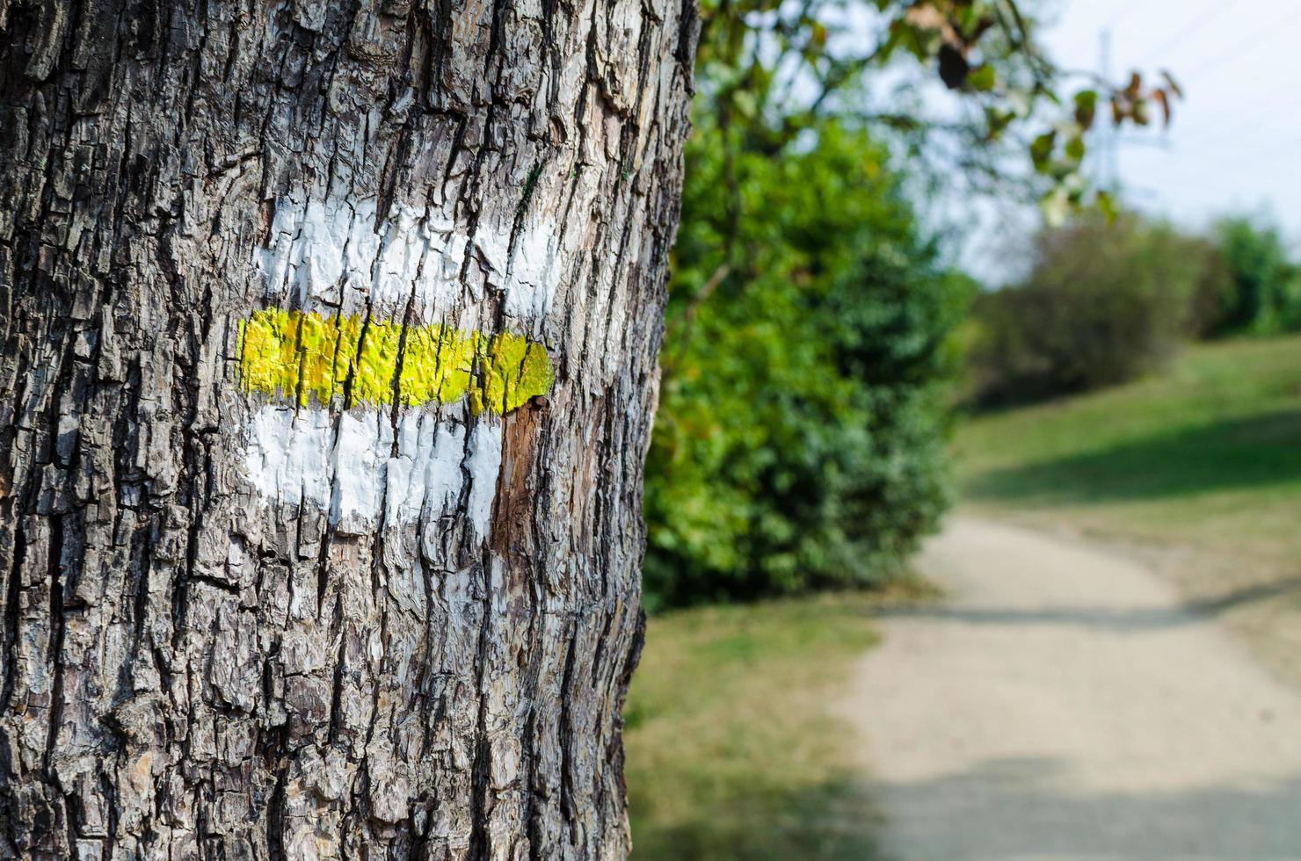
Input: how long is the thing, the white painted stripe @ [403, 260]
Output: Maybe 9.8 centimetres.
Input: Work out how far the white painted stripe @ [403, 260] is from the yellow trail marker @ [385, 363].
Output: Best guess: 3.3 centimetres.
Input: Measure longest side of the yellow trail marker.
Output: 10.0 centimetres, roughly.
